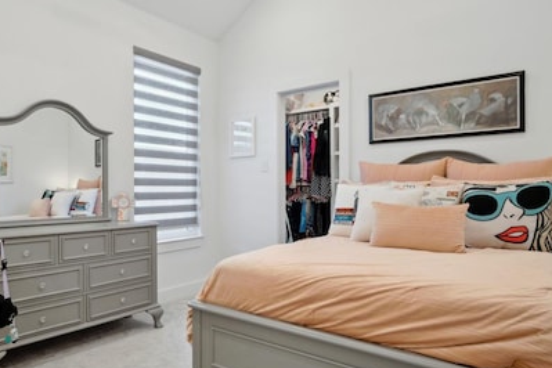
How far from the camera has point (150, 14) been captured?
3.72 m

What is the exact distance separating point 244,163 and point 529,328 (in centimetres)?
324

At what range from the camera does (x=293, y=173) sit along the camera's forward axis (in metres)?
4.69

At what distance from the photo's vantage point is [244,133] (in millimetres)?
4306

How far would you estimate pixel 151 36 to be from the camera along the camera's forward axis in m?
3.73

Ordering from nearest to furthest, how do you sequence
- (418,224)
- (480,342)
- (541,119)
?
1. (480,342)
2. (418,224)
3. (541,119)

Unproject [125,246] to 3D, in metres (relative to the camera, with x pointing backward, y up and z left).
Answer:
(-2.91, -0.48, 1.15)

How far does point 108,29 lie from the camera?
131 inches

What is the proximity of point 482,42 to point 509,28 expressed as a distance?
17 cm

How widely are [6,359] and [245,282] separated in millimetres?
1792

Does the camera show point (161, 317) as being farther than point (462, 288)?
Yes

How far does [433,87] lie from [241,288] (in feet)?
7.96

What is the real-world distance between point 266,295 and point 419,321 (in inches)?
24.3

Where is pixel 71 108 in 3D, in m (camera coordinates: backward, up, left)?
(-2.96, 0.59, 1.60)

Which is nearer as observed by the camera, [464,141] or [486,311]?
[486,311]

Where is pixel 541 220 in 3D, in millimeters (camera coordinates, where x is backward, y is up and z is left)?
(-2487, -208, -1430)

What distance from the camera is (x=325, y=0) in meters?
3.92

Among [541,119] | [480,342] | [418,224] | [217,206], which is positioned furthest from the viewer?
[217,206]

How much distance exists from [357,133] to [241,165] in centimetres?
124

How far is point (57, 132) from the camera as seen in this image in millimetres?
2865

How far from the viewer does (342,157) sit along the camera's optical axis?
3.78 m

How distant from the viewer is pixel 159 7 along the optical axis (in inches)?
146

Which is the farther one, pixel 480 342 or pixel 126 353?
pixel 126 353
